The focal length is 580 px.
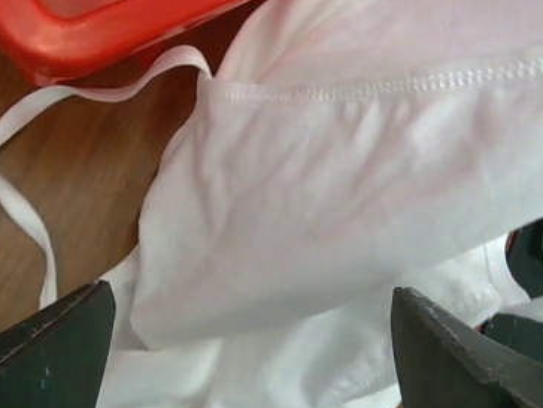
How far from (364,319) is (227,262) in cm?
4.7

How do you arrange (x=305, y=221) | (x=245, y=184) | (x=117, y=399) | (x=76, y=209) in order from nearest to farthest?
(x=305, y=221) → (x=245, y=184) → (x=117, y=399) → (x=76, y=209)

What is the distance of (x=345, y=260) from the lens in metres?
0.159

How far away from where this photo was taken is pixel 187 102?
0.263 meters

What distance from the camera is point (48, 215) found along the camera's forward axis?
9.04 inches

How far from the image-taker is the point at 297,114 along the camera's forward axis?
0.184 metres

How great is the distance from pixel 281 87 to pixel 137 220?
0.092m

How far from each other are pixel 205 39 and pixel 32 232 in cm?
11.6

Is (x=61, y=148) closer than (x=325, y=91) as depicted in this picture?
No

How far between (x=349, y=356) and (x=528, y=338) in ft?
0.637

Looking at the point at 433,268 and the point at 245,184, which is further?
the point at 245,184

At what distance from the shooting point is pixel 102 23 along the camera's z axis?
6.69 inches

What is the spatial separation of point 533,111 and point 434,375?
70mm

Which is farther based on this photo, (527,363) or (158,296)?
(158,296)

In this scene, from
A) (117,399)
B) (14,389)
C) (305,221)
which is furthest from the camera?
(117,399)

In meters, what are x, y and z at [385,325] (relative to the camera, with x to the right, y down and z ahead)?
(0.035, 0.037, 0.178)

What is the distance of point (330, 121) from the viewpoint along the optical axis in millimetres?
175

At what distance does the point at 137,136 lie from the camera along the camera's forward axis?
250mm

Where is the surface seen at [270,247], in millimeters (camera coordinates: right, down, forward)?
(0, 13, 175)

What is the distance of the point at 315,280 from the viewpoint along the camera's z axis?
166mm

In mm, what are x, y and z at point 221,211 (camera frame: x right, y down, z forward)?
(-17, 3, 195)

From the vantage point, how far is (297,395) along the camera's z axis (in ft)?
0.640

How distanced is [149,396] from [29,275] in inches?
2.59
